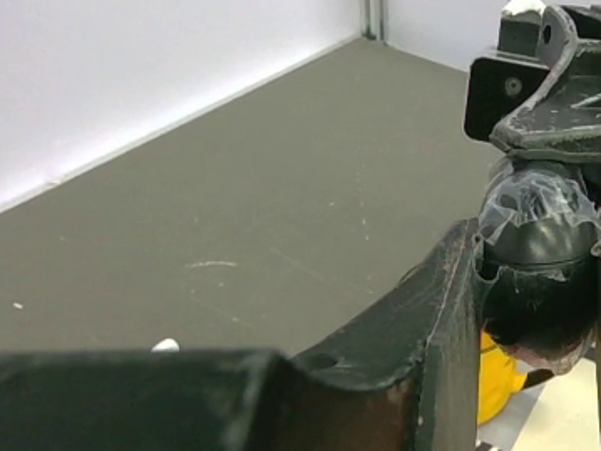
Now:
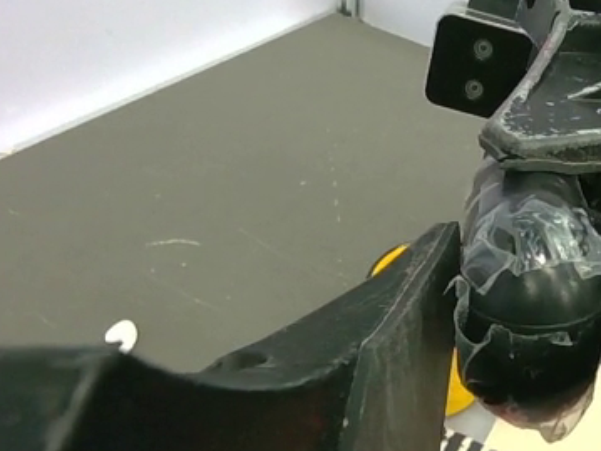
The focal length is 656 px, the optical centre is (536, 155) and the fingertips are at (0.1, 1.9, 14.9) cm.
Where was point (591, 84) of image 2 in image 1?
[593, 95]
